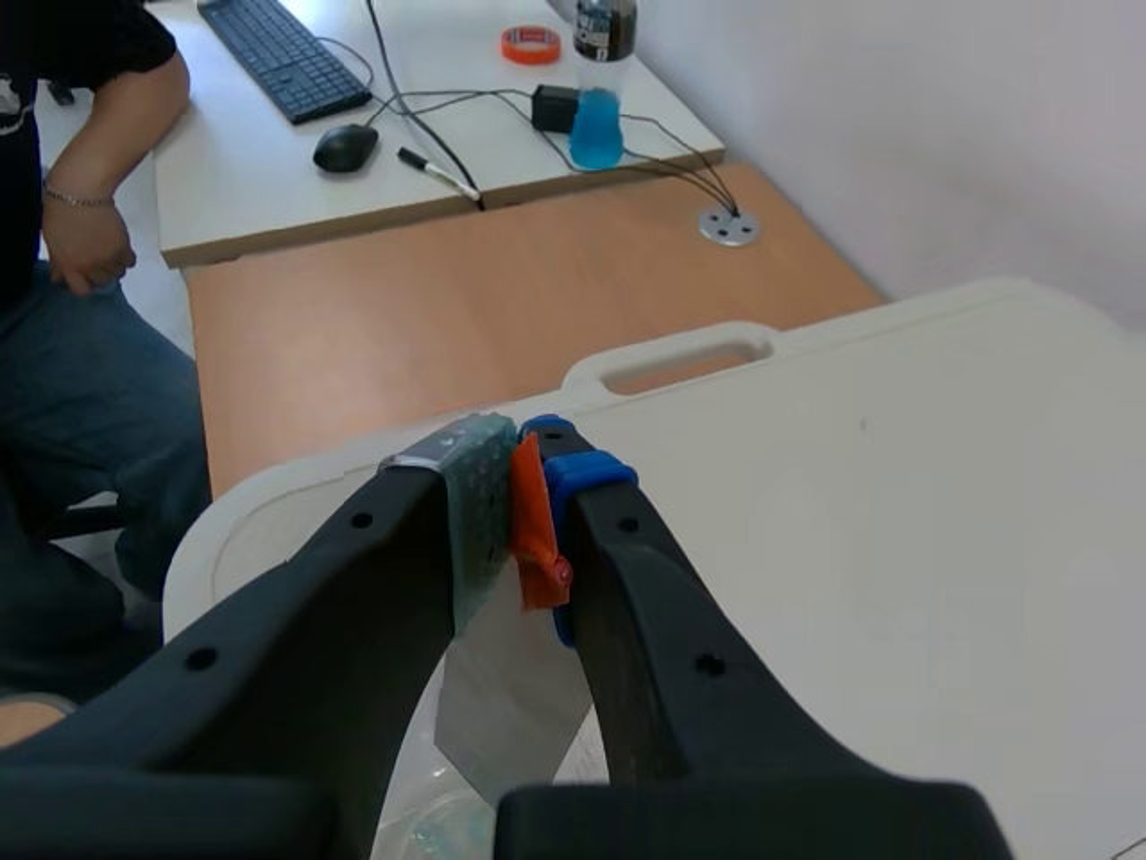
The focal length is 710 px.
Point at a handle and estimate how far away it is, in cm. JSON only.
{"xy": [749, 341], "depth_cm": 40.4}
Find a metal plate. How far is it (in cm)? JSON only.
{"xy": [726, 228], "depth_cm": 82.0}
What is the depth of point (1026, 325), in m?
0.414
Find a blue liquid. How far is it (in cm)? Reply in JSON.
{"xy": [595, 142], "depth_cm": 85.2}
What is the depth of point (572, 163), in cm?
86.6
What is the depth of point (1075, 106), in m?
0.529
